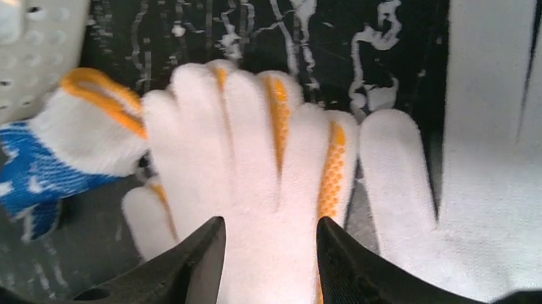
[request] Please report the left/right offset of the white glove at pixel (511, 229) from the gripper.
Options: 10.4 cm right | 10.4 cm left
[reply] 10.4 cm right
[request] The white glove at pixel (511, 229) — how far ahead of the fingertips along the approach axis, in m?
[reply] 0.008 m
